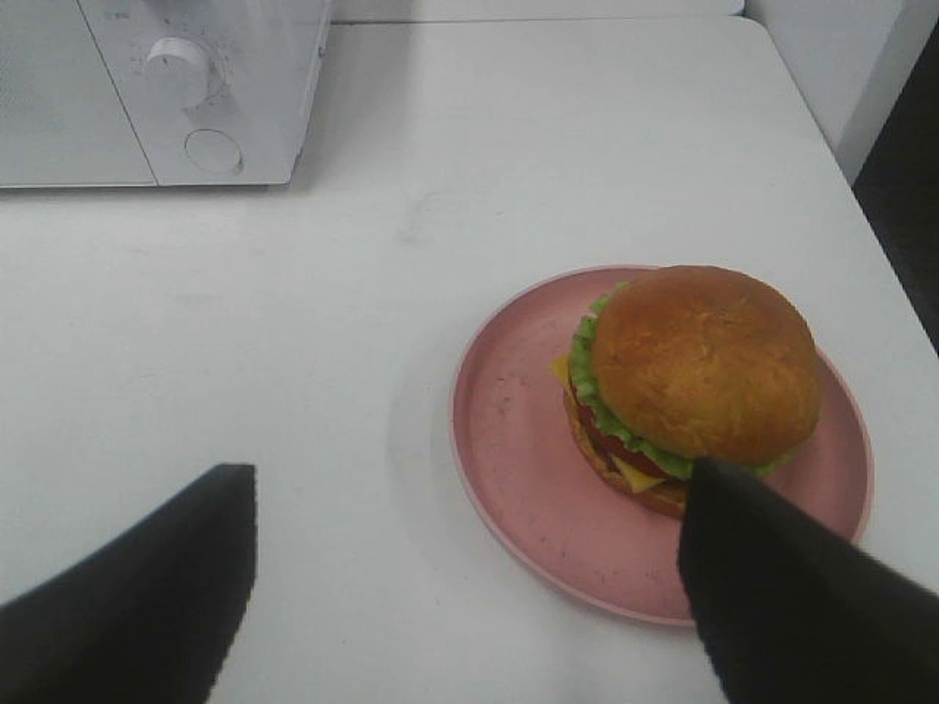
- How far apart sideways are the gripper tips and the round pink plate @ x=515, y=448, and in what direction?
a. left 30mm
b. right 30mm
- b
- gripper to the burger @ x=700, y=377: go left or go right?
a. right
b. left
- a
- Determine if the end effector, advanced 380mm along its pointing direction, would still be short of the round pink plate @ x=515, y=448.
a. Yes
b. No
- b
- Along the gripper's pointing direction, would the burger @ x=700, y=377 lie beyond a 120mm advance?
a. No
b. Yes
- b
